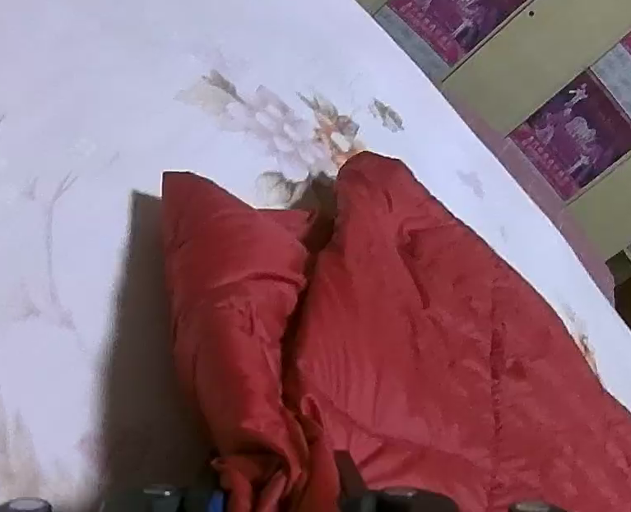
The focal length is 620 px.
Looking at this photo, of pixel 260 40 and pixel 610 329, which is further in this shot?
pixel 610 329

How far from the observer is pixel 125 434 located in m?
0.161

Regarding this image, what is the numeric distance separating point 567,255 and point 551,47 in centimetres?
189.8

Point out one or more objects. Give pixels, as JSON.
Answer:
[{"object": "red quilted garment", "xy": [429, 338]}]

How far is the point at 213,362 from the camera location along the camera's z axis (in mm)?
145

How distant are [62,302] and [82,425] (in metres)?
0.040

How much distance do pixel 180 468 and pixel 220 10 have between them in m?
0.328

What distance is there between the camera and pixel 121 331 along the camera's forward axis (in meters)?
0.183

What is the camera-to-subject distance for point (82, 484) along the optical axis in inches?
5.60

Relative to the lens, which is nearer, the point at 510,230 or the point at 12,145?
the point at 12,145

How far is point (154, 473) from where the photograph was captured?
0.526 feet

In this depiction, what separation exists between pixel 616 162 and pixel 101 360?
8.387 feet

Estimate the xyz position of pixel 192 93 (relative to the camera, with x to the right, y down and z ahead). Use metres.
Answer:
(-0.062, -0.085, 0.303)

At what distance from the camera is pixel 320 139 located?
0.376 metres

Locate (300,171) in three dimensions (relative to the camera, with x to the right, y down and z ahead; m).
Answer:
(-0.008, -0.047, 0.331)

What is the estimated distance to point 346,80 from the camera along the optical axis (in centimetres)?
47.9

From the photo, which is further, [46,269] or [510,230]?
[510,230]

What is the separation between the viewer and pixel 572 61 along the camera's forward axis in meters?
2.206
